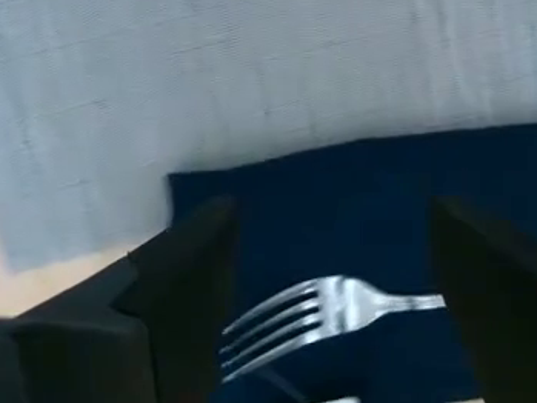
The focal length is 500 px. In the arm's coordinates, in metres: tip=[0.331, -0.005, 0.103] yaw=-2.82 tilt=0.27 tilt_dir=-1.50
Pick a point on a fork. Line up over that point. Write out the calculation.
Fork: pixel (320, 306)
Going straight down, the gripper lands at: (304, 161)
Offset right in the picture ≈ 0.007 m
Offset up in the picture ≈ -0.064 m
Picture right, in the arm's axes = (cos(yaw), sin(yaw)) = (cos(-2.82), sin(-2.82)) = (-0.949, -0.316)
Picture up, in the arm's axes = (-sin(yaw), cos(yaw)) = (0.316, -0.949)
Move = offset right × picture right + offset up × picture up = 0.007 × (-0.949, -0.316) + (-0.064) × (0.316, -0.949) = (-0.027, 0.059) m
Target = tip + move = (0.331, -0.005) + (-0.027, 0.059) = (0.304, 0.054) m
Distance to move = √((-0.027)² + 0.059²) = 0.065 m
Lined up to begin with (within 0.02 m)? 0.065 ≥ 0.02, so no
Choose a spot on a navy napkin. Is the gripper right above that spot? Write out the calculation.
Navy napkin: pixel (534, 183)
Going straight down, the gripper lands at: (304, 161)
Offset right in the picture ≈ 0.099 m
Offset up in the picture ≈ -0.013 m
Picture right, in the arm's axes = (cos(yaw), sin(yaw)) = (cos(-2.82), sin(-2.82)) = (-0.949, -0.316)
Picture up, in the arm's axes = (-sin(yaw), cos(yaw)) = (0.316, -0.949)
Move = offset right × picture right + offset up × picture up = 0.099 × (-0.949, -0.316) + (-0.013) × (0.316, -0.949) = (-0.098, -0.019) m
Target = tip + move = (0.331, -0.005) + (-0.098, -0.019) = (0.233, -0.024) m
Distance to move = √((-0.098)² + (-0.019)²) = 0.100 m
Lined up (within 0.02 m)? 0.100 ≥ 0.02, so no
